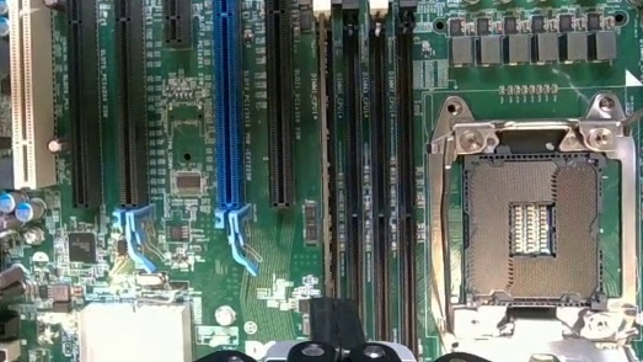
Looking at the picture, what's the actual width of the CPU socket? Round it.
8 cm.
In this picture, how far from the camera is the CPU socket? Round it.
19 cm.
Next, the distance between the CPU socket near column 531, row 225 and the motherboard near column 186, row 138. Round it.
14 cm.
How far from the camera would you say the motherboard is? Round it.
20 cm.
